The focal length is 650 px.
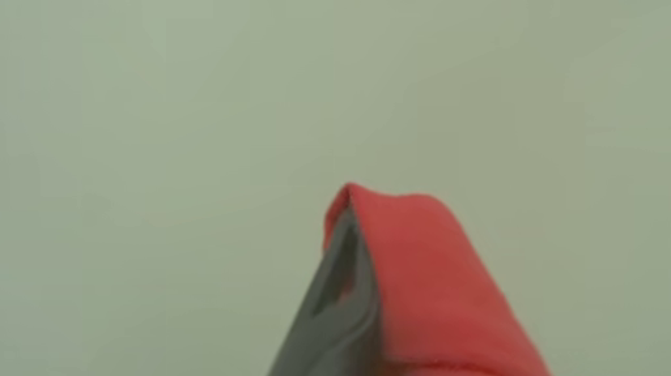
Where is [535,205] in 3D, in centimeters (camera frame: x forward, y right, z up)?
(56.2, 18.2, -1.5)

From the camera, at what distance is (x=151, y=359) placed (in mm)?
586

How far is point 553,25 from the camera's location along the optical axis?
0.527m

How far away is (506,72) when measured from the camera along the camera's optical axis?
21.15 inches

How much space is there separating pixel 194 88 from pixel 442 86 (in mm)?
205

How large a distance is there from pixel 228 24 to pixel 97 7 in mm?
100

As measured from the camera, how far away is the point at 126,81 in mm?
539

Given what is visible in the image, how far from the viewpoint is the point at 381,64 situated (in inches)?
21.12

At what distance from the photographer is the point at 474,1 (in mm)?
523

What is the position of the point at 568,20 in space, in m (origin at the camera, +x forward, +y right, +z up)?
(0.526, 0.199, 0.144)

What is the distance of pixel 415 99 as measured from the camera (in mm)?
543

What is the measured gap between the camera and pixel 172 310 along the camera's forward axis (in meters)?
0.578

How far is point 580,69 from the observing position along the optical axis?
1.757ft

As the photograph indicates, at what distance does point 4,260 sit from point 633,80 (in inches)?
22.12

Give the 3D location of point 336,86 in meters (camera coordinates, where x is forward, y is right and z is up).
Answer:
(0.541, 0.003, 0.085)

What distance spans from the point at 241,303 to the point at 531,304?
0.266 metres

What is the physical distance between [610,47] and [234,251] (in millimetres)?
371

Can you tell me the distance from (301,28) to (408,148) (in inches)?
5.25
